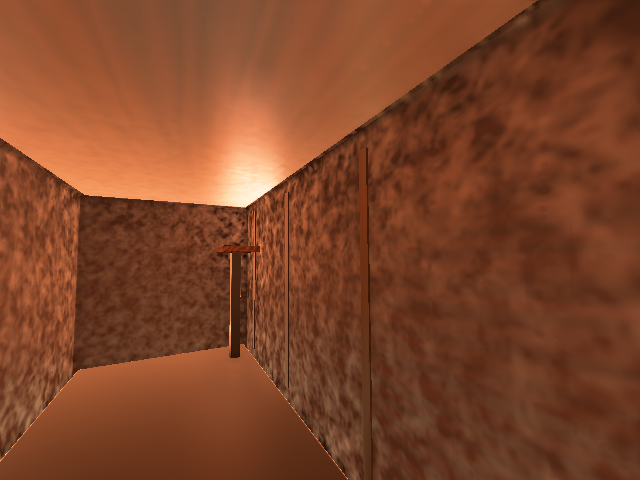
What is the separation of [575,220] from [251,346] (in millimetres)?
1631

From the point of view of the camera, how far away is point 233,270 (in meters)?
1.494

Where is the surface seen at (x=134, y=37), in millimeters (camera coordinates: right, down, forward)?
(-269, -293, 392)

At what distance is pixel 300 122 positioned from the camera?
64.5cm

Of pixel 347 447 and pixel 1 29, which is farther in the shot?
pixel 347 447

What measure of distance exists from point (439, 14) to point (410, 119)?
199mm

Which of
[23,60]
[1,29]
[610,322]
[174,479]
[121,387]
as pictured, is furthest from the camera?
[121,387]

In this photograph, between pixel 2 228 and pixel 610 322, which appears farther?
pixel 2 228

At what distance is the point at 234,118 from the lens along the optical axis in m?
0.624

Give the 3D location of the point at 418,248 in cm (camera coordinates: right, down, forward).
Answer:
(19.0, 1.6, 52.2)

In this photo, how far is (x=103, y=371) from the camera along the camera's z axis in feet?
4.295

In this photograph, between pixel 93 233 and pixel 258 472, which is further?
pixel 93 233

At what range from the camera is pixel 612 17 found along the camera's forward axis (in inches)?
11.56

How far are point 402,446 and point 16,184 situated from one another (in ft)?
4.197

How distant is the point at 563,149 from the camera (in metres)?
0.329

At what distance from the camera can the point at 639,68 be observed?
0.276 meters

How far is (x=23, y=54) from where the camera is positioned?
423 millimetres

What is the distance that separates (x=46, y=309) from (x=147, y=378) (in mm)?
489

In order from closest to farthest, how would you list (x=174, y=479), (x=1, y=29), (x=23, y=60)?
(x=1, y=29) → (x=23, y=60) → (x=174, y=479)

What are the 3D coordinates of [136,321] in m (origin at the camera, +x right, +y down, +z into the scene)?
(-1.001, 0.445, 1.476)

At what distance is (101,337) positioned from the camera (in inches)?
55.20

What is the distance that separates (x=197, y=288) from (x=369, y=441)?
1.322 m

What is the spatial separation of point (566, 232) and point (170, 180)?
124.5cm
